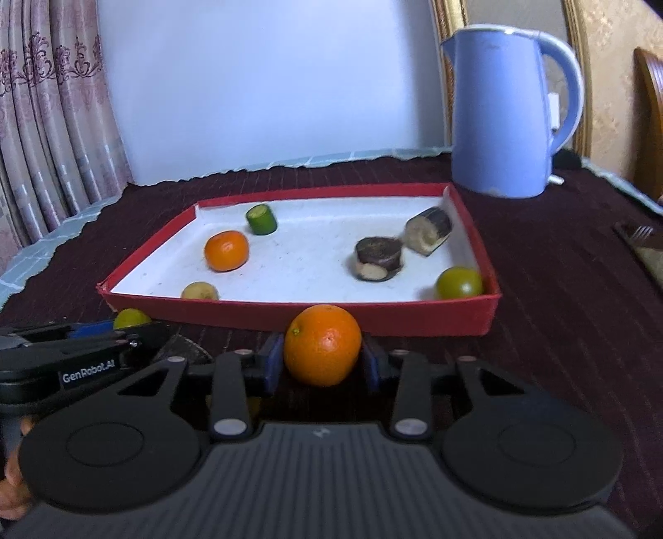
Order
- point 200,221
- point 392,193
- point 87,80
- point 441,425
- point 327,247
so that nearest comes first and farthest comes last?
point 441,425 < point 327,247 < point 392,193 < point 200,221 < point 87,80

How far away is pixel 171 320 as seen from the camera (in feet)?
0.76

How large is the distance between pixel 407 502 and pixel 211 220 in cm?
39.6

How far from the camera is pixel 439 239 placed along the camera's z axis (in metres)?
0.25

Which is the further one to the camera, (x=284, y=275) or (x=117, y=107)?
(x=117, y=107)

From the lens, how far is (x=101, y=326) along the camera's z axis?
0.601 feet

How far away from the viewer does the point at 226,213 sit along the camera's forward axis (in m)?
0.38

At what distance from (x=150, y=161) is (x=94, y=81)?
488 millimetres

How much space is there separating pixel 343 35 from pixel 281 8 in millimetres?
206

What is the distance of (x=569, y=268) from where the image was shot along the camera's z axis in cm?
20.9

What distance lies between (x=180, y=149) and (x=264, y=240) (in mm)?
904

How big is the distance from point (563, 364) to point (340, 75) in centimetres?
85.1

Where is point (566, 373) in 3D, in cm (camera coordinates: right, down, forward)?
(14.6, 6.5, 13.2)

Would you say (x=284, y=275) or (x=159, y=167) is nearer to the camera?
(x=284, y=275)

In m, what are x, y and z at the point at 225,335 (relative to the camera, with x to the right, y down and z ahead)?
(-0.070, 0.052, 0.213)

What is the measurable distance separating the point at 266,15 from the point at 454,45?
0.66 meters

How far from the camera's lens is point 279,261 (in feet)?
0.95

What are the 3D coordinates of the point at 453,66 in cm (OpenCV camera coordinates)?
(18.7, -28.2, 34.6)

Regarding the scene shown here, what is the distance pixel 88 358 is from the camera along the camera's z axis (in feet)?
0.37

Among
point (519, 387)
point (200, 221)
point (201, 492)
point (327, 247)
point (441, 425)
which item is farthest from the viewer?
point (200, 221)

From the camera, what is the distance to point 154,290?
11.00 inches

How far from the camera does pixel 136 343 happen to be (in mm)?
157

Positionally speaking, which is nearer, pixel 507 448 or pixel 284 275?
pixel 507 448
